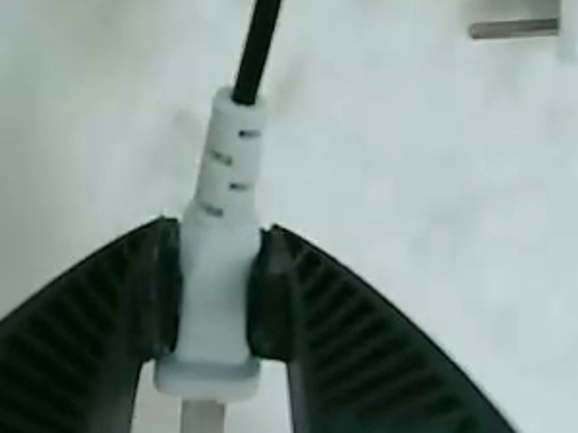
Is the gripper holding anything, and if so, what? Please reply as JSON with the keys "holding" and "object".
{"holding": true, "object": "white plug on a black cable"}
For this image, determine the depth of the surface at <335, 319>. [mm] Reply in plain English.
Depth: 113mm.
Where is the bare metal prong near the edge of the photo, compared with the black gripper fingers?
The metal prong is above the gripper fingers, in the upper right of the view.
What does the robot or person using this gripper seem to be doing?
It seems to be handling a cable by its plug, perhaps to plug it in or unplug it.
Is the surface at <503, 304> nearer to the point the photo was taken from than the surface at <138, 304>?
Nope
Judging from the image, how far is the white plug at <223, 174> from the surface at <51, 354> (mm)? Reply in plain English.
It's about 37mm.
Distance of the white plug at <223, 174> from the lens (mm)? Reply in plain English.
Its depth is about 127mm.
